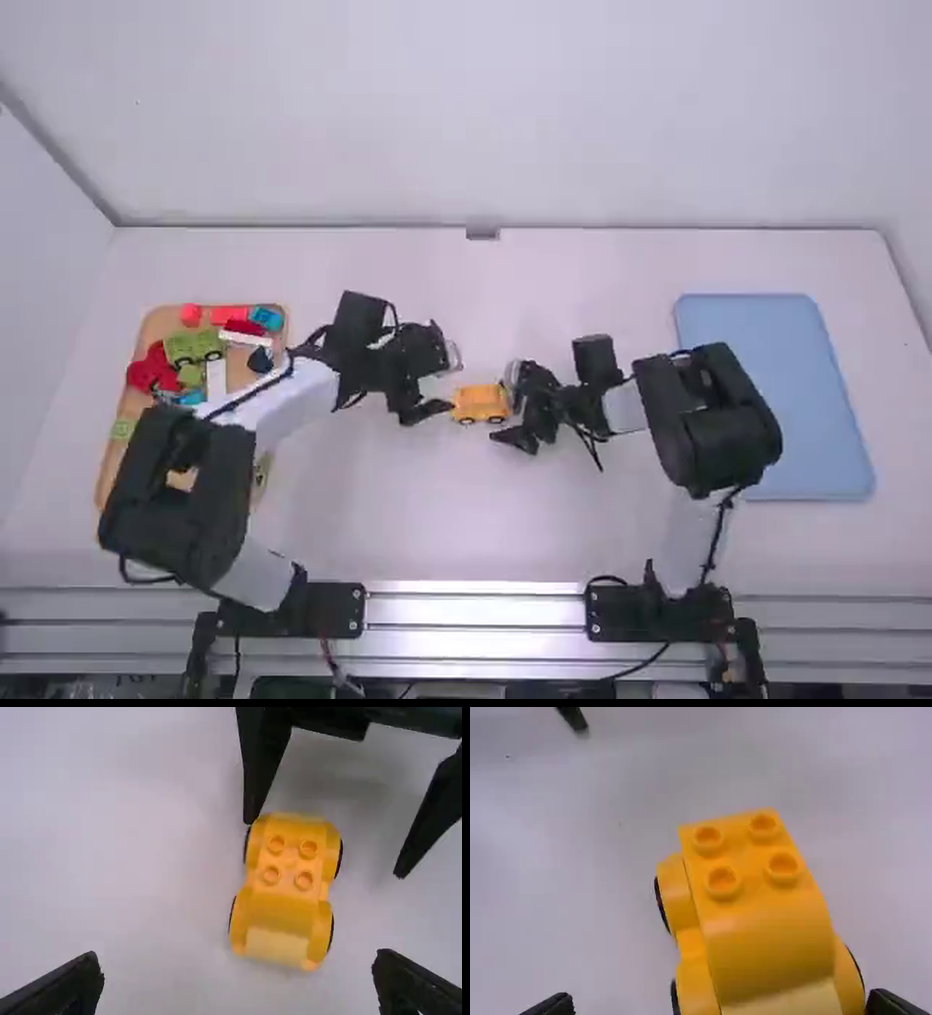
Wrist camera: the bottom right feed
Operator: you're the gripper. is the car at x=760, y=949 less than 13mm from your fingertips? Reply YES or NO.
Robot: NO.
